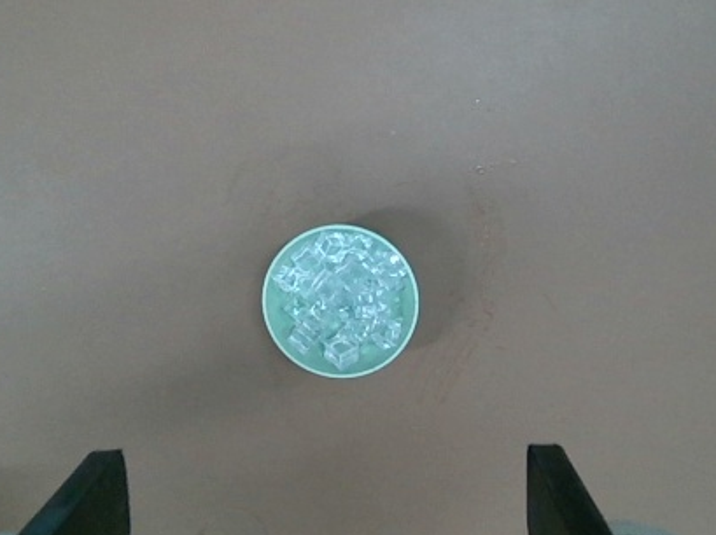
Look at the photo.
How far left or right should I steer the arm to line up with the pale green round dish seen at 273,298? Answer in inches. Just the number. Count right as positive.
-2.8

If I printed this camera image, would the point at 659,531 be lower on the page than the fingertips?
yes

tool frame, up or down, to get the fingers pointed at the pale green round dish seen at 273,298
down

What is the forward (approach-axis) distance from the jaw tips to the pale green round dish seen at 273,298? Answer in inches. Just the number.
16.5

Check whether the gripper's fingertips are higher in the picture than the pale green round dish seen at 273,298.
no

